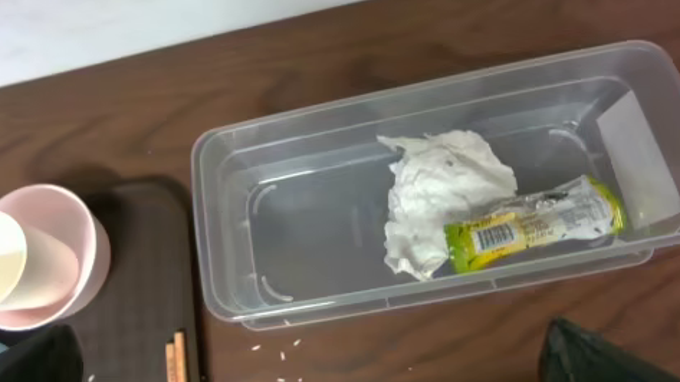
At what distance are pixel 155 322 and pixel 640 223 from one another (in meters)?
0.387

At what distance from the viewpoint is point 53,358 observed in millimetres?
82

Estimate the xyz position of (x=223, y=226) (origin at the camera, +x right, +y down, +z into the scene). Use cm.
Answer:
(-8.5, 2.6, 33.3)

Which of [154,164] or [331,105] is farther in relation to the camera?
[154,164]

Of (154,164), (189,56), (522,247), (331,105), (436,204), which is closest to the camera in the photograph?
(331,105)

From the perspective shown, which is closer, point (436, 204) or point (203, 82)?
point (436, 204)

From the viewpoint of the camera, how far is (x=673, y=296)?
1.205ft

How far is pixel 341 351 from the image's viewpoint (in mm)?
369

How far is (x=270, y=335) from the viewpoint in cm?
37.6

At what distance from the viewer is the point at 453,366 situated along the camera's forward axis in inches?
14.21

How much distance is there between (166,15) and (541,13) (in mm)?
351

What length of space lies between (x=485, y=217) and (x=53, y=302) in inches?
13.53

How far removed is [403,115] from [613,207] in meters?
0.172

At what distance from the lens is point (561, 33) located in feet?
1.447

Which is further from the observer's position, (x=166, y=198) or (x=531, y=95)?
(x=166, y=198)

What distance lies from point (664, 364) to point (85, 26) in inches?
21.79

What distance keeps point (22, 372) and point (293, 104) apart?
0.383 metres

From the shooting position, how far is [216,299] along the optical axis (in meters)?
0.291

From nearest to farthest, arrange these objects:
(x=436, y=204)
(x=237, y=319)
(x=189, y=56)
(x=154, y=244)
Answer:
(x=237, y=319)
(x=436, y=204)
(x=154, y=244)
(x=189, y=56)

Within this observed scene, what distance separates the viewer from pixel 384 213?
396mm

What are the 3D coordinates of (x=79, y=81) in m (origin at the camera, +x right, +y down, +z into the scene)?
(-0.272, -0.115, 0.465)

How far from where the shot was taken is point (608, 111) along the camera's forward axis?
0.368 metres

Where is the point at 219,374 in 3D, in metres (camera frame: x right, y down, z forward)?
(-0.098, 0.148, 0.369)
